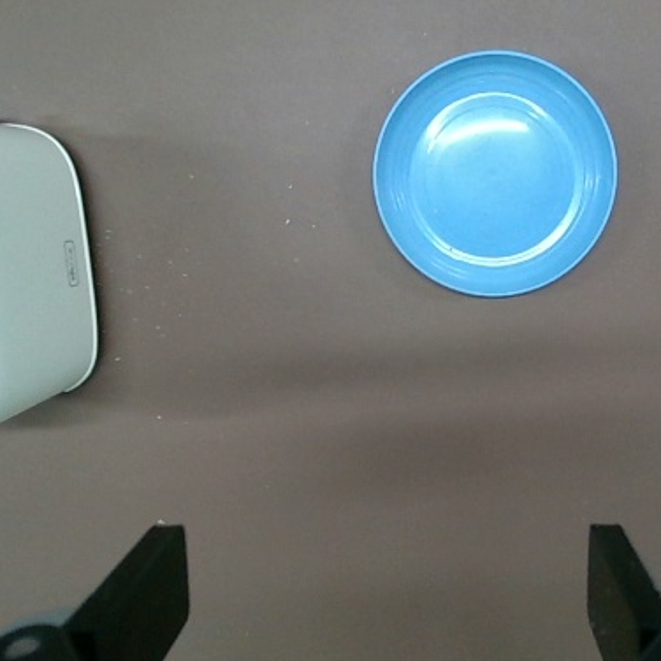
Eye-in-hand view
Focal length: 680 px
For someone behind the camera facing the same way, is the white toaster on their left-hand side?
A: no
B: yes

B: yes

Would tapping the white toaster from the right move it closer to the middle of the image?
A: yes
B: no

B: no

